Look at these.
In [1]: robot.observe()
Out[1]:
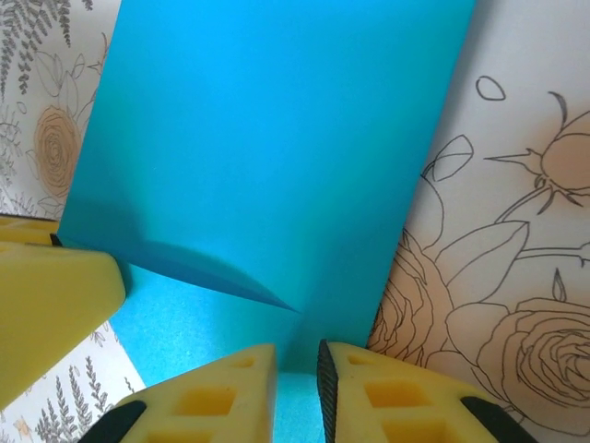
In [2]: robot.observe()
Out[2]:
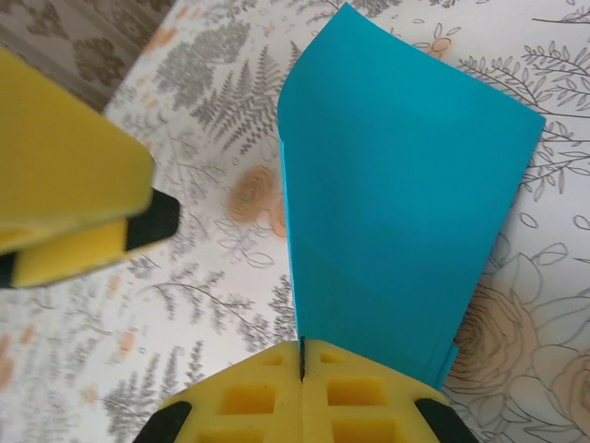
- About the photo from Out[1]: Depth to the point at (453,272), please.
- 7.5 cm
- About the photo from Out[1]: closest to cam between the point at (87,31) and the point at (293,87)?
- the point at (293,87)
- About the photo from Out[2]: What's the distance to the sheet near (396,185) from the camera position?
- 12.6 cm
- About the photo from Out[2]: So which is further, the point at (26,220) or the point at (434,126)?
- the point at (434,126)
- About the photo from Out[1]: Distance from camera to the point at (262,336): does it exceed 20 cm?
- no
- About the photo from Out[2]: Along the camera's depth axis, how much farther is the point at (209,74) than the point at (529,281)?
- 21.1 cm
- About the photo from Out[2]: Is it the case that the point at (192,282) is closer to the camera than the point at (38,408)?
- yes
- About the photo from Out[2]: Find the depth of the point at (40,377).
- 28.9 cm
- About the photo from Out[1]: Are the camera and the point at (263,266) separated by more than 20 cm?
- no
